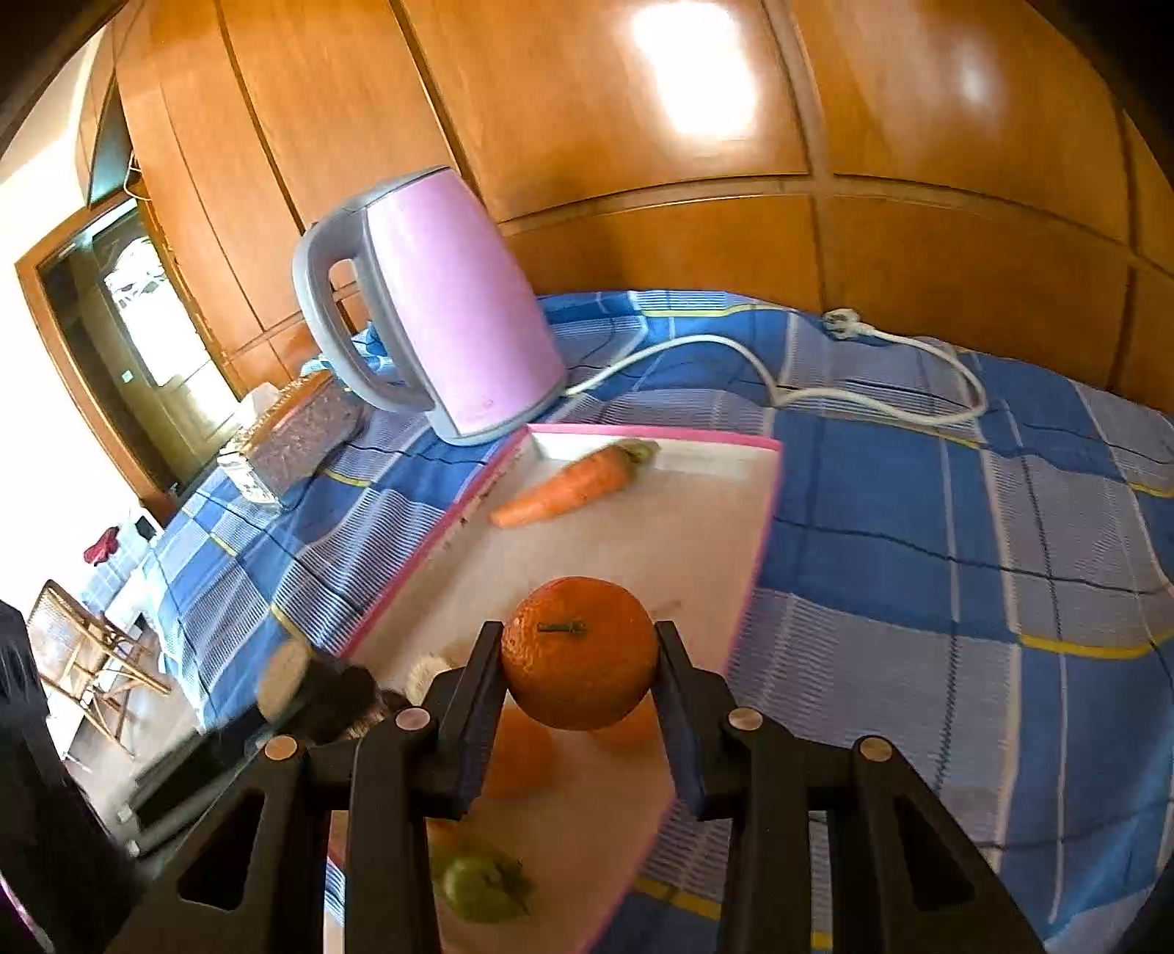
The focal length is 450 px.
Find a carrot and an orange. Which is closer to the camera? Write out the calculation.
Carrot: at (605, 472), depth ≈ 27.8 cm
Orange: at (580, 641), depth ≈ 9.7 cm
Comparison: 9.7 < 27.8
Answer: orange
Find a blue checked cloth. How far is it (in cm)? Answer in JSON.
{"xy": [943, 634], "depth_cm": 16.5}
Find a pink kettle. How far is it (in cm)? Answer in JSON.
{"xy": [458, 319], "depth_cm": 32.5}
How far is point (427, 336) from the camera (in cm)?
32.7
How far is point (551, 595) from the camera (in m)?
0.107
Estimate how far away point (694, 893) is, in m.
0.123
